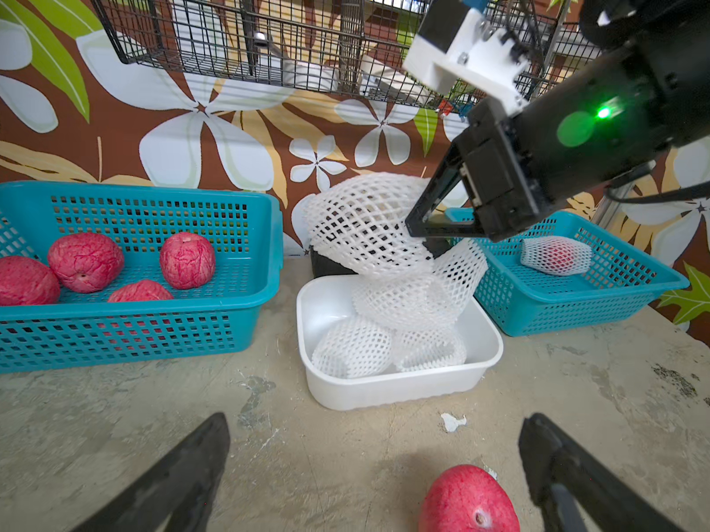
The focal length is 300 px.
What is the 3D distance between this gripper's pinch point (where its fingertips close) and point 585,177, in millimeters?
151

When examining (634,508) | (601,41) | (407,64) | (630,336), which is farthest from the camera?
(630,336)

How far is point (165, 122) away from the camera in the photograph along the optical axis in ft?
1.46

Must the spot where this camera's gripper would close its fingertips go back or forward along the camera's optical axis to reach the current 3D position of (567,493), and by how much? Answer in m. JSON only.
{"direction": "back", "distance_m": 0.023}

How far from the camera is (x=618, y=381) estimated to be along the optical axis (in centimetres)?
40.5

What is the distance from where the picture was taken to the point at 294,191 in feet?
1.75

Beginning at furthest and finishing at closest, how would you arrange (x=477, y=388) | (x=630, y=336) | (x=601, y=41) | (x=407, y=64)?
1. (x=630, y=336)
2. (x=477, y=388)
3. (x=407, y=64)
4. (x=601, y=41)

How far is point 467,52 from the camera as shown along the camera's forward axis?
17.7cm

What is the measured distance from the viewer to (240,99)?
0.45 m

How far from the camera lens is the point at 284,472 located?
28.2 cm

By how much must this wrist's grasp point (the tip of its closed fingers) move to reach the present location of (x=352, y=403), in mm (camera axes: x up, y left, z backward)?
(-88, 9, -225)

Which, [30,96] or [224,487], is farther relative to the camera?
[30,96]

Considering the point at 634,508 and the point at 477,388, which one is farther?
the point at 477,388

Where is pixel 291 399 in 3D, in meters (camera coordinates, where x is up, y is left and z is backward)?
(-0.139, 0.069, -0.339)

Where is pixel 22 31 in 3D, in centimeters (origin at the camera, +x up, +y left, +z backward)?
(25.2, 37.8, -36.9)

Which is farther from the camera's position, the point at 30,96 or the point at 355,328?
the point at 30,96

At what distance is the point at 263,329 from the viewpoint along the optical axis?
0.41 metres

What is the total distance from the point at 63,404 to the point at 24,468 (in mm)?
55

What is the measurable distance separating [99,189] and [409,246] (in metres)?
0.46

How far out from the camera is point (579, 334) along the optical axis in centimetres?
47.9

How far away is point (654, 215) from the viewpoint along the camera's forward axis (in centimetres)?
61.5

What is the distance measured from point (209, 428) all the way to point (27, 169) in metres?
0.56

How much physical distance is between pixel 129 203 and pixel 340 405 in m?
0.41

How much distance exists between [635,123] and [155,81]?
0.52 m

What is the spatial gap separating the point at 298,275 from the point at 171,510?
0.45 m

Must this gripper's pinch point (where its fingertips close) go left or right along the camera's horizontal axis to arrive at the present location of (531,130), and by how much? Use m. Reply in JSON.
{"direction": "right", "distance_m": 0.087}

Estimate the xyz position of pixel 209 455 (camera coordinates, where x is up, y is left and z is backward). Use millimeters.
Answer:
(-50, 40, -87)
